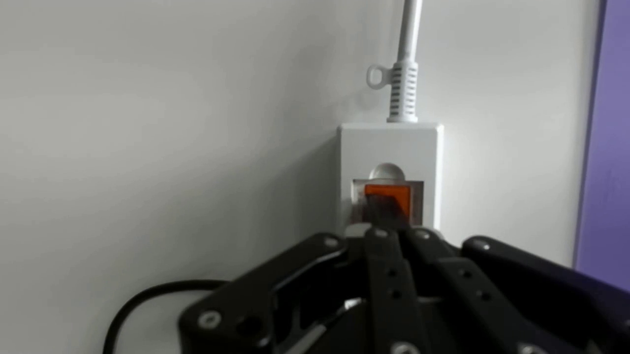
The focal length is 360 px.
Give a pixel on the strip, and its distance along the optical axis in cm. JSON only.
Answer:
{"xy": [389, 145], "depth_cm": 16.5}

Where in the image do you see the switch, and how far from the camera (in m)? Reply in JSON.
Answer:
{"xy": [403, 195], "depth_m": 0.169}

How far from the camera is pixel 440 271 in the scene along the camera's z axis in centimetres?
10.0

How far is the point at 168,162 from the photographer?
9.47 inches

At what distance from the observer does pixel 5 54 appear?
10.15 inches

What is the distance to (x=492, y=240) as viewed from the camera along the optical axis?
122mm

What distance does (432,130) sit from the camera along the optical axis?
0.526ft

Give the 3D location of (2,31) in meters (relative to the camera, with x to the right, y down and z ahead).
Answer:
(-0.222, -0.104, 0.255)

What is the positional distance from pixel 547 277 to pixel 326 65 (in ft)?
0.499

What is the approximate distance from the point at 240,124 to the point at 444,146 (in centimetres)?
12.2

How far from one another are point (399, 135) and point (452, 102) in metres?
0.051

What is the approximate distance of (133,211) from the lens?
0.830 ft

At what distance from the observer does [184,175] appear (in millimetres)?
239

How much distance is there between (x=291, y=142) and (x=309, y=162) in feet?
0.054

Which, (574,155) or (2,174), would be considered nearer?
(574,155)

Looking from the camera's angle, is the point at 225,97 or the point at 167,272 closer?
the point at 225,97

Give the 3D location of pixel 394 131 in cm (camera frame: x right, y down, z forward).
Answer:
(3.5, -2.2, 16.4)

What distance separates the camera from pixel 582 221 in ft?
0.619
